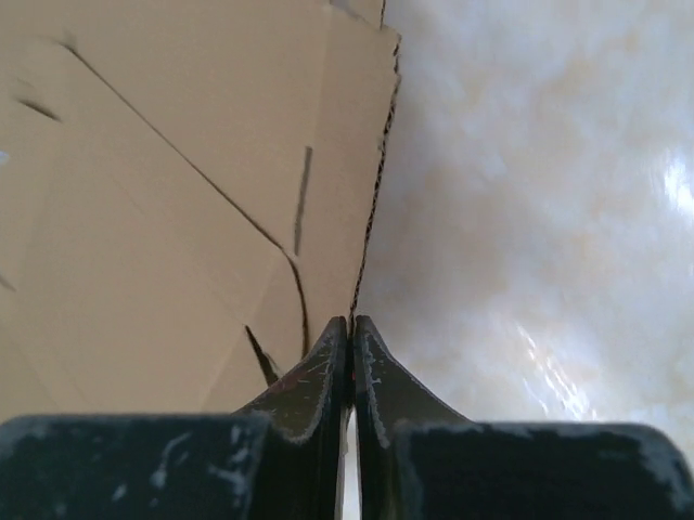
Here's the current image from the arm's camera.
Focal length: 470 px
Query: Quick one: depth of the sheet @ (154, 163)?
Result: Looks like 360 mm.
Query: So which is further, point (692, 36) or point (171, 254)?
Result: Point (171, 254), by depth.
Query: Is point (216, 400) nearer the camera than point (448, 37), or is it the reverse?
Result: That would be point (448, 37).
